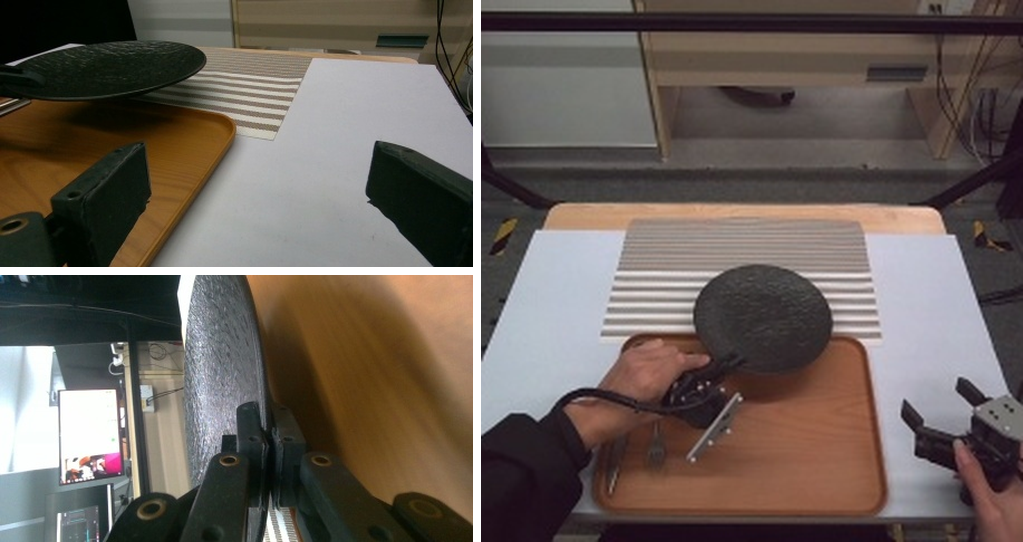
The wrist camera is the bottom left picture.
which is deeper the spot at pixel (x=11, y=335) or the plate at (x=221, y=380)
the spot at pixel (x=11, y=335)
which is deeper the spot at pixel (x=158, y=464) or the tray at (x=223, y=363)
the spot at pixel (x=158, y=464)
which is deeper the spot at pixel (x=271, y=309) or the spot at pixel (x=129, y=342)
the spot at pixel (x=129, y=342)
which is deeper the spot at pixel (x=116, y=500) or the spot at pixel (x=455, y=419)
the spot at pixel (x=116, y=500)
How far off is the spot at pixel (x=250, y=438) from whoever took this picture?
about 0.082 m
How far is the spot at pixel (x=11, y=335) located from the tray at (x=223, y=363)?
about 1.315 m
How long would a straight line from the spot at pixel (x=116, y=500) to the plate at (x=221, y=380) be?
about 1.906 m
